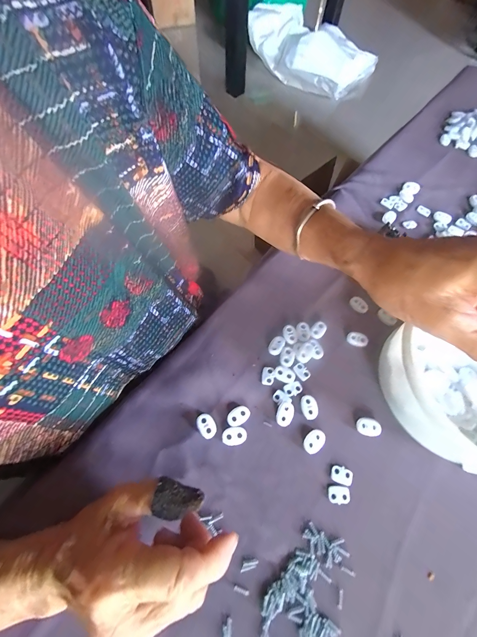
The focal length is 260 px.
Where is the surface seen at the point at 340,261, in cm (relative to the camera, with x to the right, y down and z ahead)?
(7.7, -4.3, 19.5)

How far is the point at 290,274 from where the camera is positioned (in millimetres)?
326

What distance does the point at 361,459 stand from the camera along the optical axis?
0.245 m

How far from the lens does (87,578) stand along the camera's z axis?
0.139m

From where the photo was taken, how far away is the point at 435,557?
0.218 metres

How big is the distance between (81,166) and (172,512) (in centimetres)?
22.6

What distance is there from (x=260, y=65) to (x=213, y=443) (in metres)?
1.928

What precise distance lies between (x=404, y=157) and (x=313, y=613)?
584 mm

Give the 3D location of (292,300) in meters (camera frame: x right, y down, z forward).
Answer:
(0.066, -0.022, 0.316)

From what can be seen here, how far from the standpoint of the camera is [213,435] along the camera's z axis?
0.822 ft

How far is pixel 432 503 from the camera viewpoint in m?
0.232

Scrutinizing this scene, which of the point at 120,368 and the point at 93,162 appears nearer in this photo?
the point at 93,162

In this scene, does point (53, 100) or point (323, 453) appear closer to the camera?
point (53, 100)

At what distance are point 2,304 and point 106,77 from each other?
0.459 feet

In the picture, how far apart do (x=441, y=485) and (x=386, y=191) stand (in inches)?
15.04

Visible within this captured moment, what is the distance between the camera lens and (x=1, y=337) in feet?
0.484

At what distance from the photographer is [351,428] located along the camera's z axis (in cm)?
25.6

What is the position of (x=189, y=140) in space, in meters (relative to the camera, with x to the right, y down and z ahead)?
(-0.038, -0.137, 0.200)

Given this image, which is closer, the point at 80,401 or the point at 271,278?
the point at 80,401

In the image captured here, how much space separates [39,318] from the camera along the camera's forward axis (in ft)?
0.525

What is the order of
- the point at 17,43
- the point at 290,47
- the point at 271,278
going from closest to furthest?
the point at 17,43, the point at 271,278, the point at 290,47

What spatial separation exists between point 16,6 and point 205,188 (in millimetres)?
145

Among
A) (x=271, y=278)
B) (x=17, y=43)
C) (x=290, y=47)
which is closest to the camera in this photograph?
(x=17, y=43)
